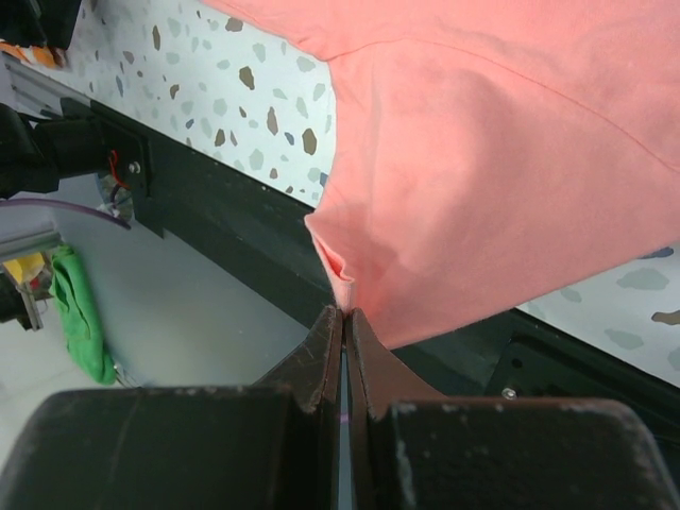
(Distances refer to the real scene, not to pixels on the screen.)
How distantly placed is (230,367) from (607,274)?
0.43 meters

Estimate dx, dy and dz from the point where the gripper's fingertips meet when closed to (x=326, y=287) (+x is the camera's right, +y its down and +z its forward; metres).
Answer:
(-0.017, 0.003, 0.197)

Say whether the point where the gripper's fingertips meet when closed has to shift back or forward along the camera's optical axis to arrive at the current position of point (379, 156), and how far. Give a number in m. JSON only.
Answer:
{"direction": "forward", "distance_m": 0.107}

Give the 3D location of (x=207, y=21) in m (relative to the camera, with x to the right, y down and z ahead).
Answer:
(-0.113, -0.192, 0.331)

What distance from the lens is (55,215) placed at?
0.75 m

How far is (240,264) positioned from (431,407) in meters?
0.40

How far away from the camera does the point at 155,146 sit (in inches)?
17.51

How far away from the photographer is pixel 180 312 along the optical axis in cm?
55.0

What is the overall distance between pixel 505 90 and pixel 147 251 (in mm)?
490

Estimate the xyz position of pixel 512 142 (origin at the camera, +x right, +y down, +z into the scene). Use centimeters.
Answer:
(8.1, -5.9, 20.6)

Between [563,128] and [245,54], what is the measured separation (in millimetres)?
238

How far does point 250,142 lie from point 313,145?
0.242 feet

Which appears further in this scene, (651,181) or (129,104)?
(129,104)

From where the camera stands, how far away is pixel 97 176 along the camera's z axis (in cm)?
55.7

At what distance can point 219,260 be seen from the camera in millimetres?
440

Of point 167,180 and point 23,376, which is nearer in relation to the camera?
point 167,180

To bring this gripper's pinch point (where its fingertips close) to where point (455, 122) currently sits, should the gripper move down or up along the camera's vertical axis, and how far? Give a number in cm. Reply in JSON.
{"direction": "up", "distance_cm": 9.1}

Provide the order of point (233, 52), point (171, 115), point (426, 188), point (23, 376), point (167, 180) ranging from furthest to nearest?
point (23, 376), point (167, 180), point (171, 115), point (233, 52), point (426, 188)

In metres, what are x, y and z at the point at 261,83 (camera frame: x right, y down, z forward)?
(-0.066, -0.136, 0.317)

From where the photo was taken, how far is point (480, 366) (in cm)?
27.7

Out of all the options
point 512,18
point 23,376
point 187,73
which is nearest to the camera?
point 512,18

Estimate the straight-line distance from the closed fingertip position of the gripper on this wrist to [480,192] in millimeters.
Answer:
113

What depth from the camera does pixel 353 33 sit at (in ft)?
0.82

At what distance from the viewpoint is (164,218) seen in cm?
48.6

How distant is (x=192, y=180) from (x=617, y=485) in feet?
1.45

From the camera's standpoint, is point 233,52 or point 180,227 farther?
point 180,227

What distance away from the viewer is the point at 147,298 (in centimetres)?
60.5
